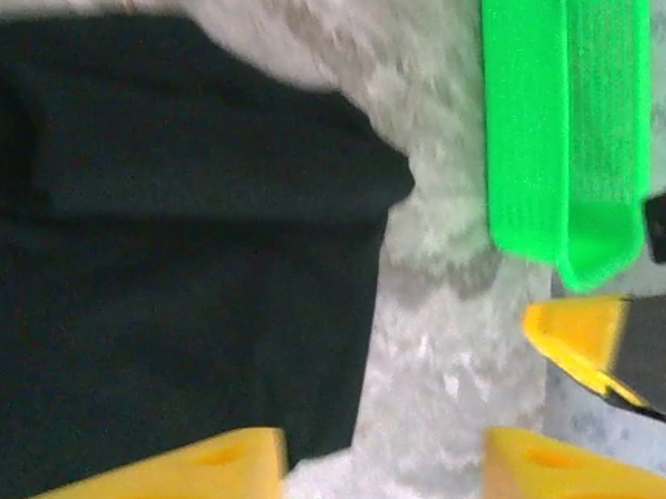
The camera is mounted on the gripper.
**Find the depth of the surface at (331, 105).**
42.8 cm

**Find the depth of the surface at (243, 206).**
31.3 cm

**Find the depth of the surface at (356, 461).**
48.5 cm

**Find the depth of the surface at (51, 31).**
29.0 cm

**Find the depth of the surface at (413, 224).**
52.4 cm

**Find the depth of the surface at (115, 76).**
30.9 cm

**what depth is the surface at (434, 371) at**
56.4 cm

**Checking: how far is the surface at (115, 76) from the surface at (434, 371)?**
38.4 cm

